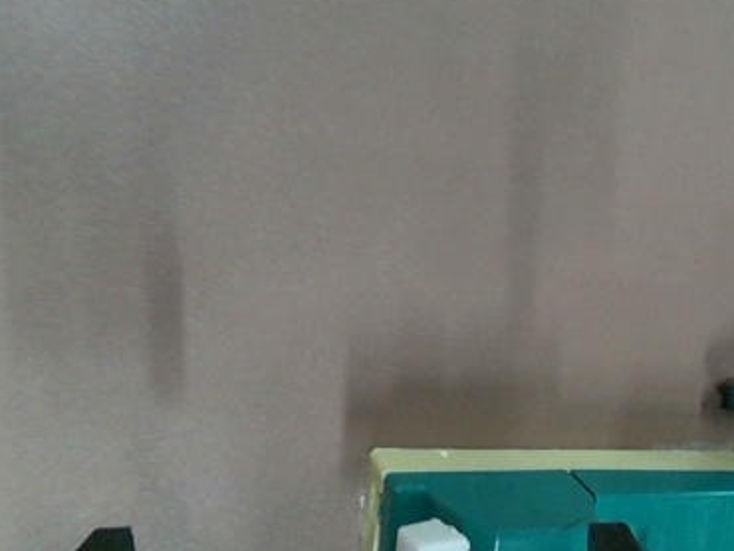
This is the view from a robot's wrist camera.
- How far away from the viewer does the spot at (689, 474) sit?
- 0.214 metres
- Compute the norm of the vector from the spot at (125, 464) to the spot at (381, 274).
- 0.082 metres
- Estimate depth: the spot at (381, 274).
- 0.206 metres
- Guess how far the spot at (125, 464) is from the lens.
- 0.200 metres
